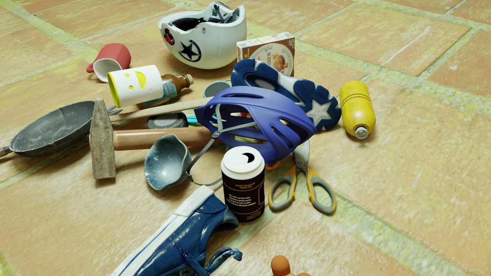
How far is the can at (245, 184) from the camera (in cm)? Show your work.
Edge pixels: (242, 145), (242, 222)
Real size ≈ 13.2 cm
Size in the image = 222 − 145 = 77 px
Focal length ≈ 350 px
Distance from the camera = focal length × real size ÷ size in the image = 350 × 13.2 ÷ 77 = 60.0 cm
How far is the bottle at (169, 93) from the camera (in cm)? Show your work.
Edge pixels: (140, 109), (183, 74)
Real size ≈ 14.5 cm
Size in the image = √((183 − 140)² + (109 − 74)²) = 55 px
Distance from the camera = focal length × real size ÷ size in the image = 350 × 14.5 ÷ 55 = 92.3 cm
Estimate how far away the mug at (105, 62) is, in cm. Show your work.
Edge pixels: (124, 45), (98, 78)
Real size ≈ 12.4 cm
Size in the image = √((124 − 98)² + (78 − 45)²) = 42 px
Distance from the camera = focal length × real size ÷ size in the image = 350 × 12.4 ÷ 42 = 103.3 cm
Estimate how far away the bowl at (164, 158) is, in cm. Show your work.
Edge pixels: (167, 134), (167, 187)
Real size ≈ 10.5 cm
Size in the image = 187 − 134 = 53 px
Distance from the camera = focal length × real size ÷ size in the image = 350 × 10.5 ÷ 53 = 69.3 cm
